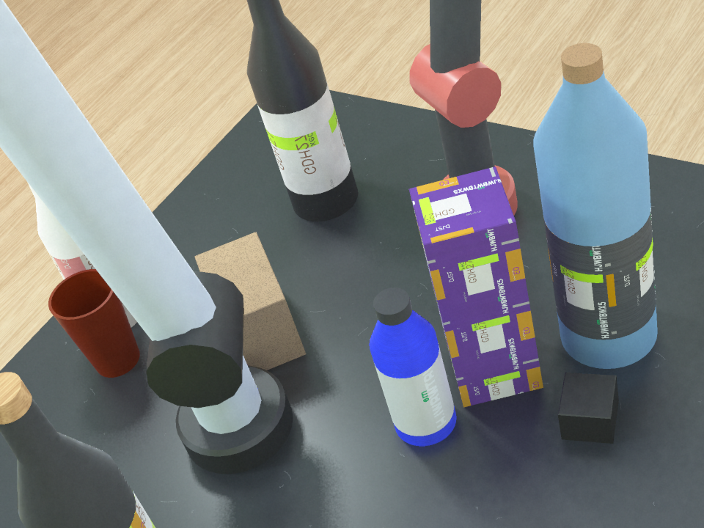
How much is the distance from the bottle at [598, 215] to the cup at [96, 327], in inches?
19.4 inches
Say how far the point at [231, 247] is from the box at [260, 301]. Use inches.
3.5 inches
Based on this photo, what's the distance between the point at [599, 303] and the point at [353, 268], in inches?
12.2 inches
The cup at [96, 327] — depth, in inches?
42.9 inches
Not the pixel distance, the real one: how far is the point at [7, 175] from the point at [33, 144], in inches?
74.8 inches
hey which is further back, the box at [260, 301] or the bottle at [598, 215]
the box
